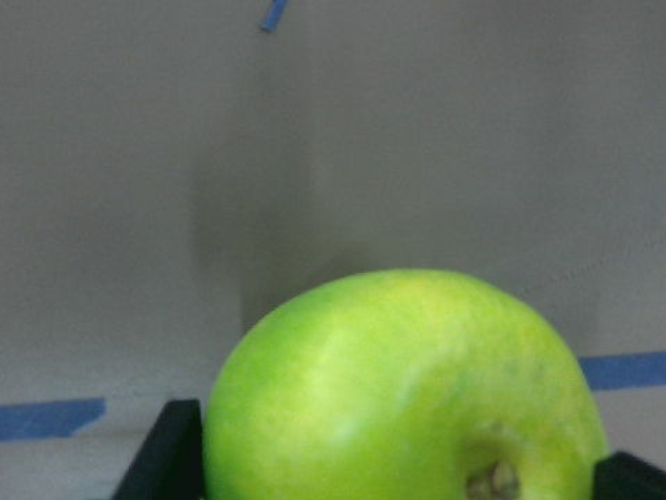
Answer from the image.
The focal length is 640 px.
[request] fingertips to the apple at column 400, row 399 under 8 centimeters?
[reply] yes
